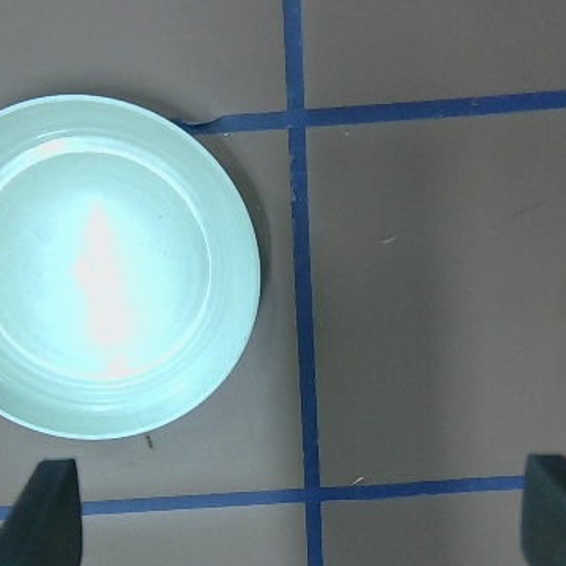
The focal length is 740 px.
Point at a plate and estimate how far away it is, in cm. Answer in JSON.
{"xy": [82, 253], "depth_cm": 42.8}
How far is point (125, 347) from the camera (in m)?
0.441
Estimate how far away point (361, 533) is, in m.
0.481
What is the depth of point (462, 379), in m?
0.452
